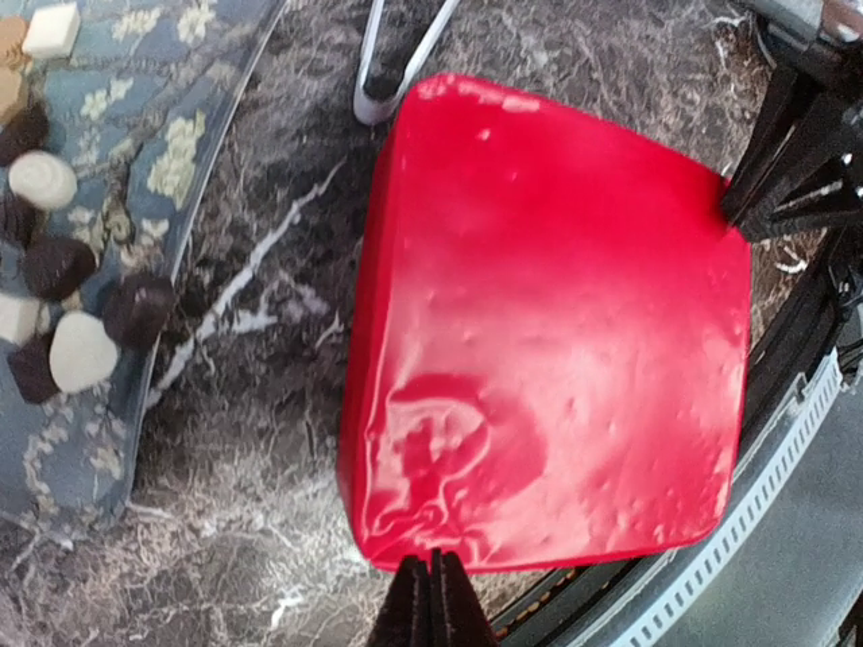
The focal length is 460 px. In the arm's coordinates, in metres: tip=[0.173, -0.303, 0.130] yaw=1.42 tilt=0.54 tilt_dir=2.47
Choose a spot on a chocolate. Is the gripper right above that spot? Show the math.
Chocolate: pixel (139, 306)
Going straight down, the gripper lands at: (383, 498)
Gap right in the image ~ -0.089 m
Gap up in the image ~ 0.066 m
Image right, in the arm's axes = (cos(yaw), sin(yaw)) = (cos(1.42), sin(1.42)) = (0.150, 0.989)
Image up, in the arm's axes = (-sin(yaw), cos(yaw)) = (-0.989, 0.150)
Move = gap right * image right + gap up * image up = -0.089 * (0.150, 0.989) + 0.066 * (-0.989, 0.150) = (-0.079, -0.078) m
Target = tip + move = (0.173, -0.303) + (-0.079, -0.078) = (0.094, -0.381) m
Length of the move = sqrt((-0.079)**2 + (-0.078)**2) = 0.111 m
Lined up (within 0.02 m)? 0.111 >= 0.02, so no
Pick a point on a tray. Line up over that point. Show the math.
Tray: pixel (142, 100)
Going straight down, the gripper lands at: (383, 498)
Gap right in the image ~ -0.106 m
Gap up in the image ~ 0.168 m
Image right, in the arm's axes = (cos(yaw), sin(yaw)) = (cos(1.42), sin(1.42)) = (0.150, 0.989)
Image up, in the arm's axes = (-sin(yaw), cos(yaw)) = (-0.989, 0.150)
Move = gap right * image right + gap up * image up = -0.106 * (0.150, 0.989) + 0.168 * (-0.989, 0.150) = (-0.182, -0.080) m
Target = tip + move = (0.173, -0.303) + (-0.182, -0.080) = (-0.009, -0.383) m
Length of the move = sqrt((-0.182)**2 + (-0.080)**2) = 0.199 m
Lined up to begin with (within 0.02 m)? 0.199 >= 0.02, so no
